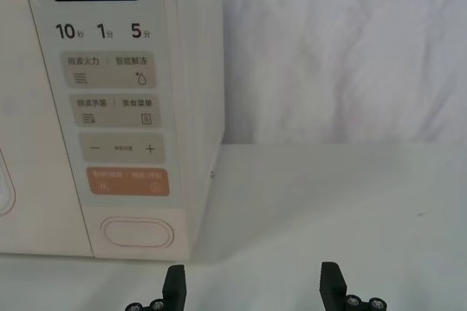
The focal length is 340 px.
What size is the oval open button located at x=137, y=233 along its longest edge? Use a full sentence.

The estimated length of the oval open button located at x=137, y=233 is 2.2 inches.

